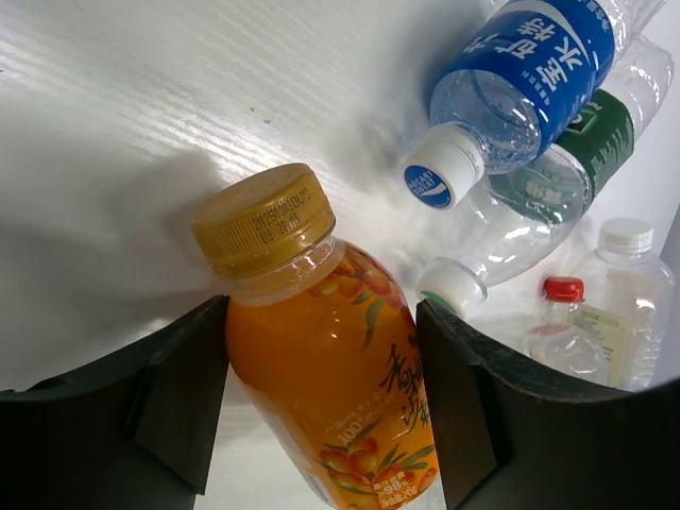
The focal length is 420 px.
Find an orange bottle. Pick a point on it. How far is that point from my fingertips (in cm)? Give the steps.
Where the fingertips would meet: pixel (326, 306), depth ≈ 14.9 cm
Orange bottle: pixel (322, 345), depth ≈ 11.2 cm
Forward = object depth - fingertip depth = 11.2 - 14.9 = -3.7 cm
Right of the fingertips ≈ 0.0 cm
Down from the fingertips ≈ 0.7 cm
Distance = √(forward² + right² + down²) = √((-3.7)² + 0.0² + 0.7²) = 3.8 cm
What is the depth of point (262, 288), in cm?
11.6
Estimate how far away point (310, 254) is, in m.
0.116
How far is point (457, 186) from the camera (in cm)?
17.2
